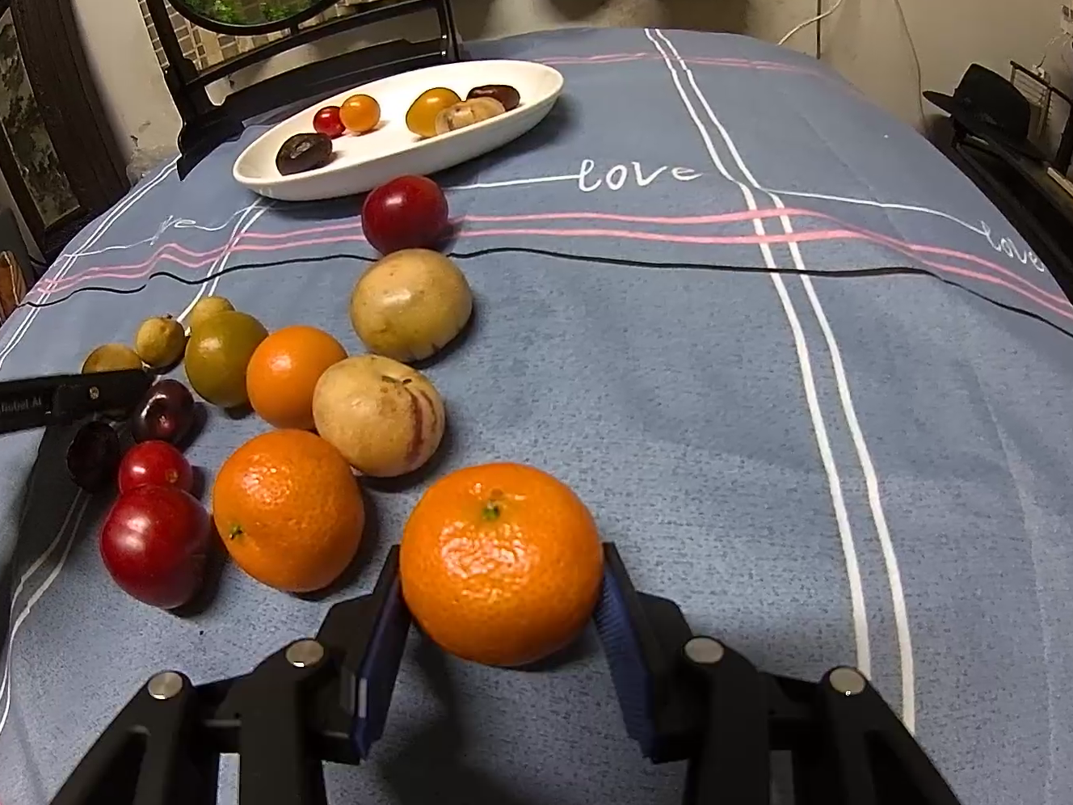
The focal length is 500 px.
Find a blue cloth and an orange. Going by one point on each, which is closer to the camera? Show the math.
Blue cloth: pixel (901, 478), depth: about 11.8 cm
Orange: pixel (502, 552), depth: about 9.3 cm
Depths: 9.3 < 11.8
Closer to the camera: orange
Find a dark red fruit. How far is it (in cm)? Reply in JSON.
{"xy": [407, 212], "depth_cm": 20.4}
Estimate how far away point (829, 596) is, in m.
0.105
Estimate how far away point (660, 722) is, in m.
0.063
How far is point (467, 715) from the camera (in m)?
0.106
